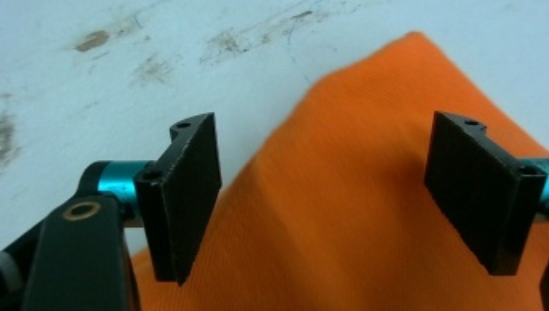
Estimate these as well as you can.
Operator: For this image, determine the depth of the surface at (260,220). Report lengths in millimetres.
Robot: ~106 millimetres
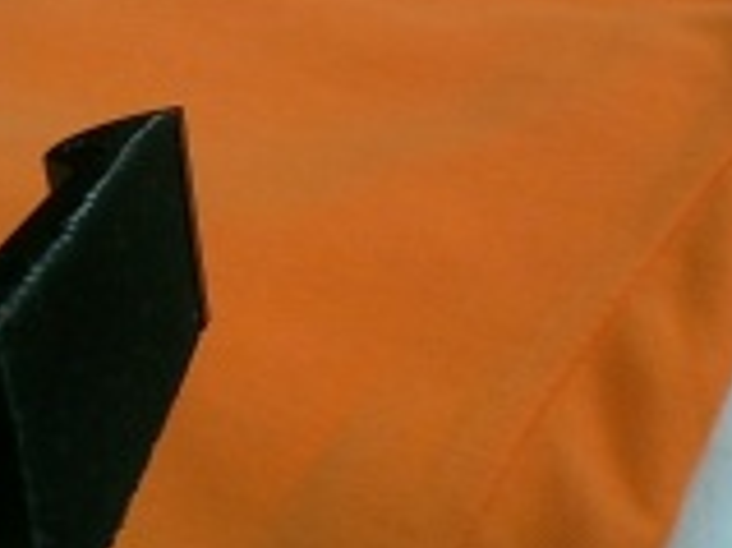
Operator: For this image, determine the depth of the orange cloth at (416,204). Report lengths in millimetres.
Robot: ~198 millimetres
